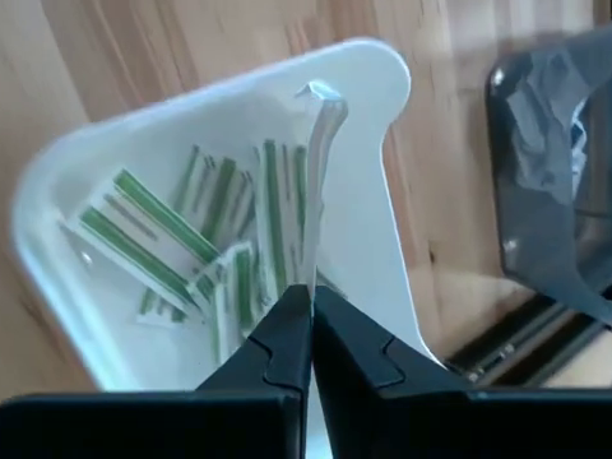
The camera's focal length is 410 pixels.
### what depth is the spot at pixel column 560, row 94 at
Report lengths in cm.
30.9 cm.

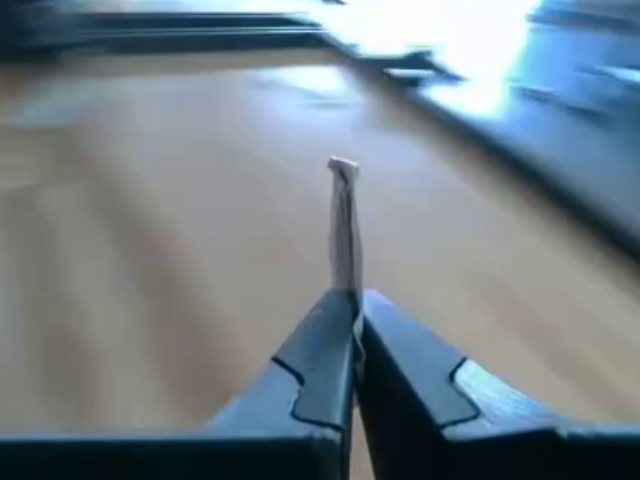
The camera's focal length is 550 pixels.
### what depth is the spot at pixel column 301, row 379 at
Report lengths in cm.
6.9 cm.

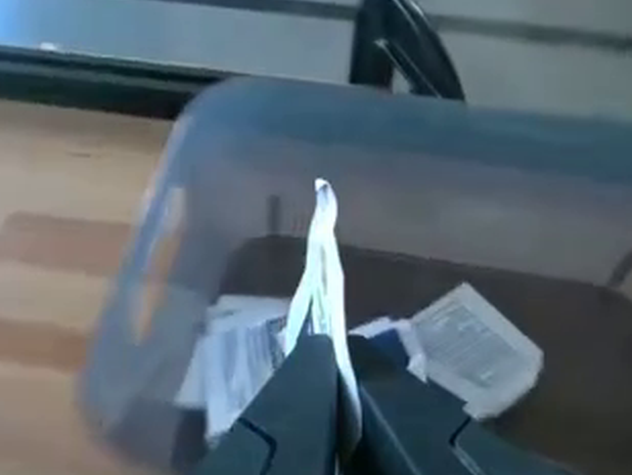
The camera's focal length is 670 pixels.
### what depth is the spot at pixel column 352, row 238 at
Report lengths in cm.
29.2 cm.

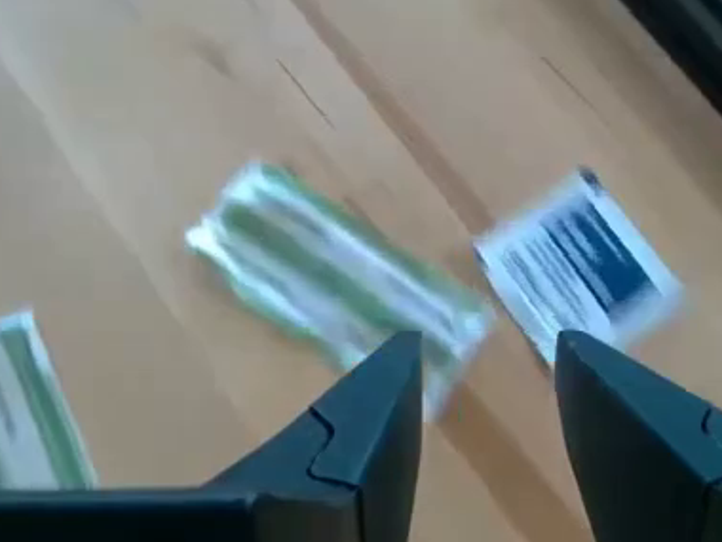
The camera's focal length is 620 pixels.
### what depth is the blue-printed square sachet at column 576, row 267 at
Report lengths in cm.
18.7 cm.

